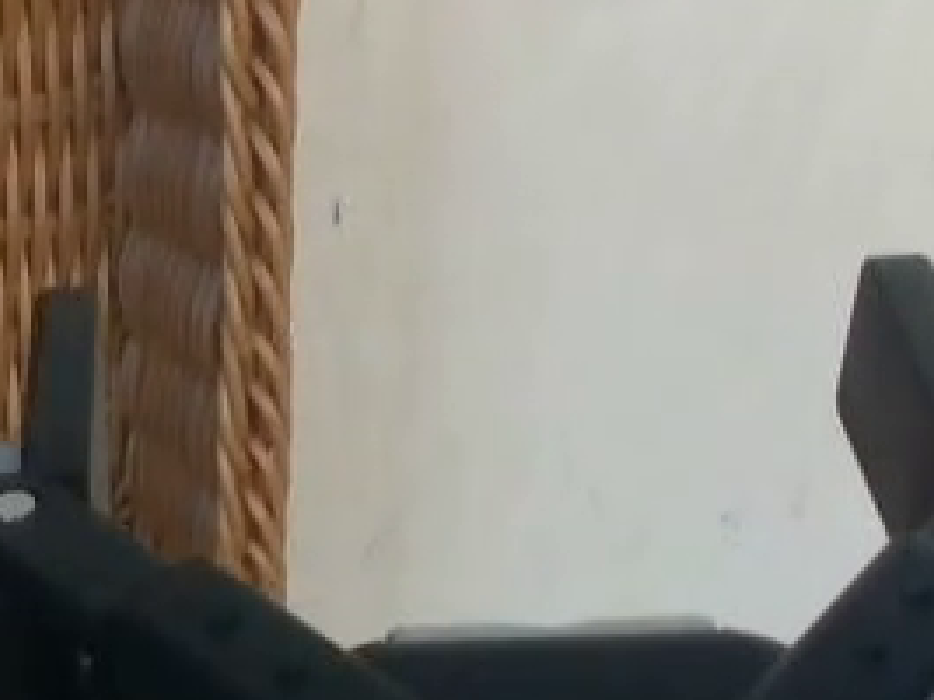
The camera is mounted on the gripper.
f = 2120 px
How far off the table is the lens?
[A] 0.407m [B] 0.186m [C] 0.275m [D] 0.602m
[A]
